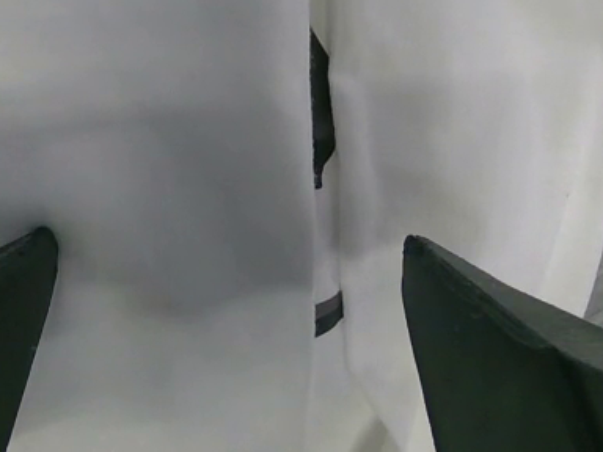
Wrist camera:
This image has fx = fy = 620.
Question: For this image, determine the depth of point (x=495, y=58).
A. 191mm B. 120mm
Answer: A. 191mm

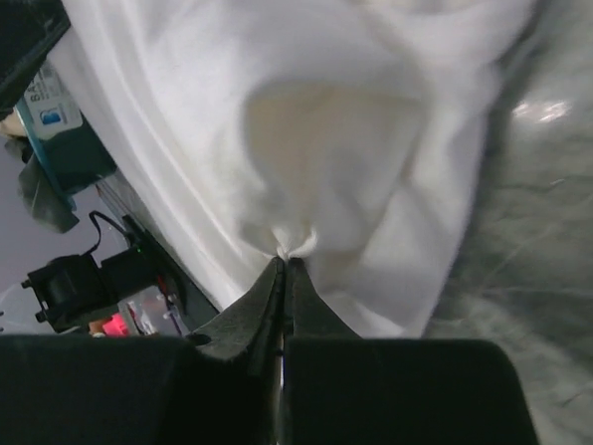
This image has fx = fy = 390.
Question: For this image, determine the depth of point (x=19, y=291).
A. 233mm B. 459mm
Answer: B. 459mm

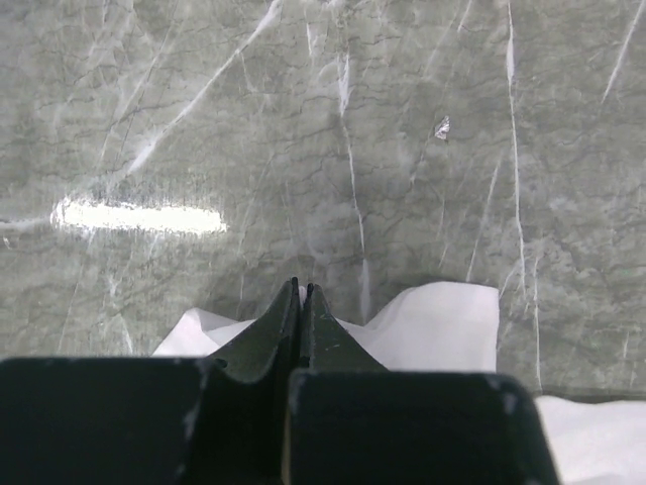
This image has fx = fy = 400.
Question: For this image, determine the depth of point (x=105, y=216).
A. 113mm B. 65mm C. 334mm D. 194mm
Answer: D. 194mm

